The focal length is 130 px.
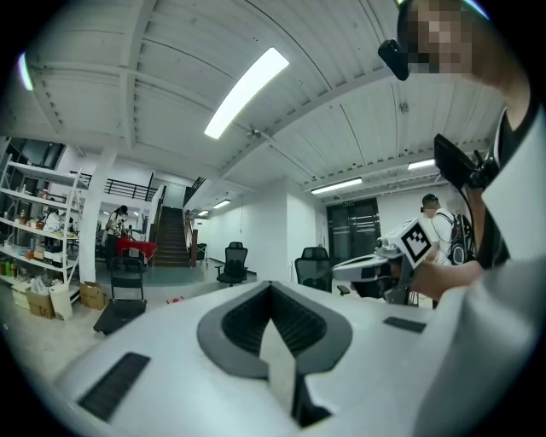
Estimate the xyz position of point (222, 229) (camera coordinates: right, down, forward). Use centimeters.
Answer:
(-206.1, 40.1, 506.3)

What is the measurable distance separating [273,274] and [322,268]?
170.2cm

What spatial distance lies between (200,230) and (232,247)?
155.12 inches

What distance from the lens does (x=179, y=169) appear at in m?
2.20

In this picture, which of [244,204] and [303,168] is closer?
[303,168]

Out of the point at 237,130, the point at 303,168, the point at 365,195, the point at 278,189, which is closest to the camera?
the point at 237,130

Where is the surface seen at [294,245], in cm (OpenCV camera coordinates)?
(52.1, 60.9, 294.4)

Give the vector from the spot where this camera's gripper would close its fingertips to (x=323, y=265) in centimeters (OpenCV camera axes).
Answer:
(61.9, 50.6, 135.2)

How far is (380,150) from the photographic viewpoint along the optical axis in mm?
1829

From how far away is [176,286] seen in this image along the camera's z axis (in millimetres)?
1933

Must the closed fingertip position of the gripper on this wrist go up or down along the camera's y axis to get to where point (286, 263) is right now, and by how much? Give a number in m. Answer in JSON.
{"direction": "down", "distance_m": 0.903}

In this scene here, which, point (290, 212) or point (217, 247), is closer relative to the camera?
point (290, 212)

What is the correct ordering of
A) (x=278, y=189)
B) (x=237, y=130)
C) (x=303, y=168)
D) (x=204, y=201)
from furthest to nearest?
(x=204, y=201), (x=278, y=189), (x=303, y=168), (x=237, y=130)

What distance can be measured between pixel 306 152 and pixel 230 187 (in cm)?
247.4

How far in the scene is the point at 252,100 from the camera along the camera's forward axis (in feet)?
3.97

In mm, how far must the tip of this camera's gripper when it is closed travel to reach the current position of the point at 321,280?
1598

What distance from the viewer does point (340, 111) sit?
127.2cm

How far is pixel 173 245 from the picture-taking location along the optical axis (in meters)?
4.03

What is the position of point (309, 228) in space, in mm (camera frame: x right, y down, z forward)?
(1030, 250, 3512)

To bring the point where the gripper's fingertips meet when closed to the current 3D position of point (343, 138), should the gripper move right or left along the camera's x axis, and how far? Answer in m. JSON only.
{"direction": "right", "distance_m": 1.153}

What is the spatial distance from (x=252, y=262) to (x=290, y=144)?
3.00m

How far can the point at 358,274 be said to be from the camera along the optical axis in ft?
0.60

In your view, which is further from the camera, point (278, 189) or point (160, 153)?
point (278, 189)

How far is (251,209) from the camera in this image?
3845 mm

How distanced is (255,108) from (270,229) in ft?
8.14

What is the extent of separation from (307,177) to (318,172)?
1.149ft

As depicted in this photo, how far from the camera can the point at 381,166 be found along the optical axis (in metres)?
2.14
